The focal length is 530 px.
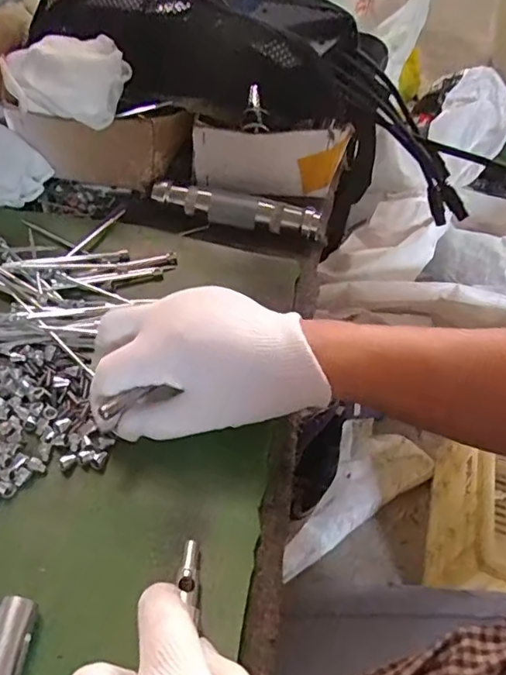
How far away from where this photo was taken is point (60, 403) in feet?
1.06

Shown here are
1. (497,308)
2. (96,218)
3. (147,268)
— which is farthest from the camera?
(497,308)

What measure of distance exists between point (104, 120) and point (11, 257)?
0.13m

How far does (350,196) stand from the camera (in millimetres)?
556

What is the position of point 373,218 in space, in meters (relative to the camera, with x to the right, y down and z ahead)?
(0.158, -0.155, 0.704)

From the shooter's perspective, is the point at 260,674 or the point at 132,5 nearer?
the point at 260,674

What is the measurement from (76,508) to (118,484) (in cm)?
2.5

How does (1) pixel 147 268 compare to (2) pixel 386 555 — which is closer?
(1) pixel 147 268

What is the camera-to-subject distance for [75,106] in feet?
1.30

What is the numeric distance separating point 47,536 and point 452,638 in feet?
0.88

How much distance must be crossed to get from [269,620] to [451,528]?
614mm

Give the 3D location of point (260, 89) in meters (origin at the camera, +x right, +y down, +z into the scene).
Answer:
(0.006, -0.209, 0.451)

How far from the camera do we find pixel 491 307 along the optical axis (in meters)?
0.62

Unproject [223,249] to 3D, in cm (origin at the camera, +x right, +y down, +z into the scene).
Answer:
(-2.3, -6.9, 42.2)

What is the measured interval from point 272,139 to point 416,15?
405mm

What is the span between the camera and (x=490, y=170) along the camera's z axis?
111.7 centimetres

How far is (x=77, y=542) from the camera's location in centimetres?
27.5

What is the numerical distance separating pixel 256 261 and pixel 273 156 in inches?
3.91

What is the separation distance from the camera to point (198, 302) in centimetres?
29.6

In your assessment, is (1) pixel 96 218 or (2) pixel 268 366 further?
(1) pixel 96 218

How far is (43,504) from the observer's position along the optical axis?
28.8 centimetres

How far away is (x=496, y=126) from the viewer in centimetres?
98.8

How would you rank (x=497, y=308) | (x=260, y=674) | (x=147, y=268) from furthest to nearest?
(x=497, y=308) → (x=147, y=268) → (x=260, y=674)
